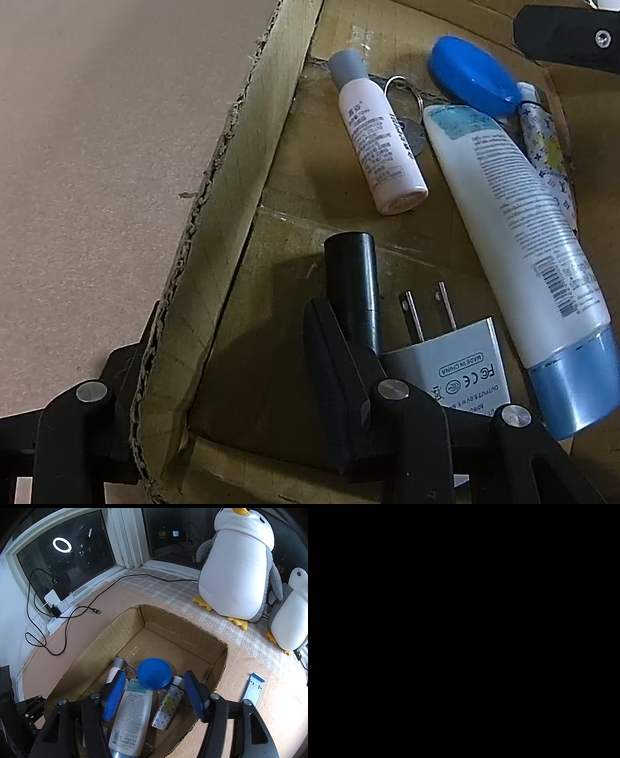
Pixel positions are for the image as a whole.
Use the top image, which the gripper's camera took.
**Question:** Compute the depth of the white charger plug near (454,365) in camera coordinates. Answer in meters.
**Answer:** I'd say 0.113 m.

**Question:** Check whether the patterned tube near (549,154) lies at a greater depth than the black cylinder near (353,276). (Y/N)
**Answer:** Y

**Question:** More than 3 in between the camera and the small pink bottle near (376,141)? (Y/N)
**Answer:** Y

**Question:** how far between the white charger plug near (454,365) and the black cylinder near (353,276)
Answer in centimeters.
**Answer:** About 4.1 cm.

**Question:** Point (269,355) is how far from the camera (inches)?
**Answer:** 5.0 in, roughly.

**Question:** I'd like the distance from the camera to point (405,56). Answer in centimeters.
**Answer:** Around 18.8 cm.

